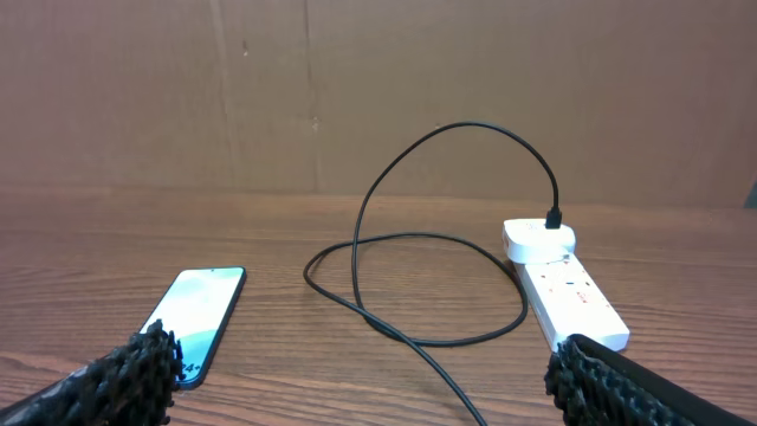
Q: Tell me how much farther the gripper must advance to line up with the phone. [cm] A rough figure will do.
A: ~23 centimetres
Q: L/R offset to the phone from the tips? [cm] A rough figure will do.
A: 18 centimetres to the left
